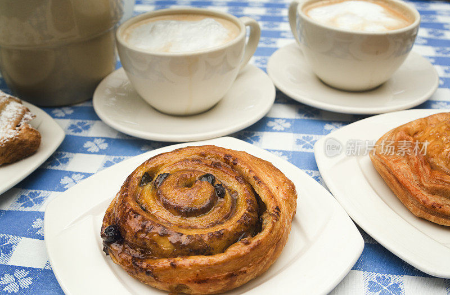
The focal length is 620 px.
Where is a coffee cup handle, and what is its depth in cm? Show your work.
Location: (251, 39)
Edge pixels: (243, 68), (252, 18)
Apparent size = √((252 - 243)² + (68 - 18)²) = 51 px
True size ≈ 4.7 cm
Depth = focal length · true size / apparent size = 620 · 4.7 / 51 = 57.1 cm
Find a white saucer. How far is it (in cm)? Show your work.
Location: (187, 127)
Edge pixels: (96, 112), (271, 103)
Apparent size = √((271 - 96)² + (112 - 103)²) = 175 px
True size ≈ 15.7 cm
Depth = focal length · true size / apparent size = 620 · 15.7 / 175 = 55.6 cm
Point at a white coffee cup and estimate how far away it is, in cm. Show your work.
Location: (187, 68)
Edge pixels: (129, 78), (253, 52)
Apparent size = √((253 - 129)² + (78 - 52)²) = 127 px
True size ≈ 10.7 cm
Depth = focal length · true size / apparent size = 620 · 10.7 / 127 = 52.2 cm
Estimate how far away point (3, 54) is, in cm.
54.7
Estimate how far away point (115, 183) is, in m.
0.461
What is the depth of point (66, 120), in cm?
57.3
